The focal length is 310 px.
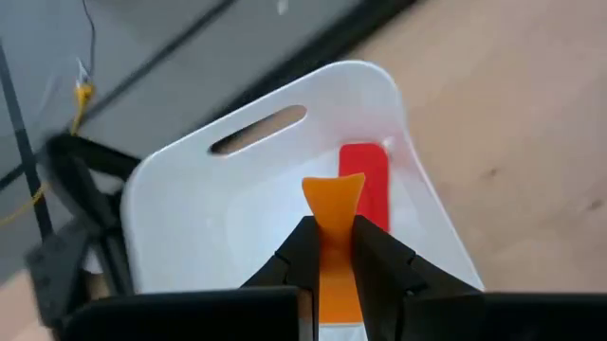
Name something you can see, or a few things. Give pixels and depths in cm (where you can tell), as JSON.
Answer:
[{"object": "red utensil", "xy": [365, 180]}, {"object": "flat orange plastic spatula", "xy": [334, 236], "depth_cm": 9.8}, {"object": "white rectangular bin", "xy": [228, 205], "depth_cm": 22.1}]

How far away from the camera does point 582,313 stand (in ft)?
0.114

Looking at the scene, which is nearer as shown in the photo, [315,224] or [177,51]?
[315,224]

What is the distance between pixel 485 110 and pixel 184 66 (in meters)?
1.474

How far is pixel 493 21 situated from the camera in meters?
0.203

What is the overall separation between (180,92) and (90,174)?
1.286 m

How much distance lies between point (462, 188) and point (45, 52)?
2330mm

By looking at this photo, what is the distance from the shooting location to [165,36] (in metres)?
1.498

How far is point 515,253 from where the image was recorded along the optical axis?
0.170 metres

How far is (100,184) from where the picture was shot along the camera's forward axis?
0.237 m

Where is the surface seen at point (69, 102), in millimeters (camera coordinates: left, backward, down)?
(1235, -1588, -371)

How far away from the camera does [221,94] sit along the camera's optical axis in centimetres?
132.2

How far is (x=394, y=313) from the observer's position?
0.220 feet

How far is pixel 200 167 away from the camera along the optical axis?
0.209 m

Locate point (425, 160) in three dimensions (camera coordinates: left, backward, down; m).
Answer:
(-0.076, -0.194, -0.008)

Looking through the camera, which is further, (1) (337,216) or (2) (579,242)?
(2) (579,242)

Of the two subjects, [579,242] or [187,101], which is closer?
[579,242]

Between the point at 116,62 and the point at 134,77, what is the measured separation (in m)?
0.173
